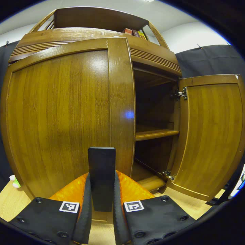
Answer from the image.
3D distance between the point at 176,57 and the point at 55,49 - 45.5 centimeters.
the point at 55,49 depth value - 12.6 centimeters.
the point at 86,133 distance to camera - 16.0 centimeters.
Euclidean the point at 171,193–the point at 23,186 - 64.9 centimeters.
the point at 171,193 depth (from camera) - 42.7 centimeters.
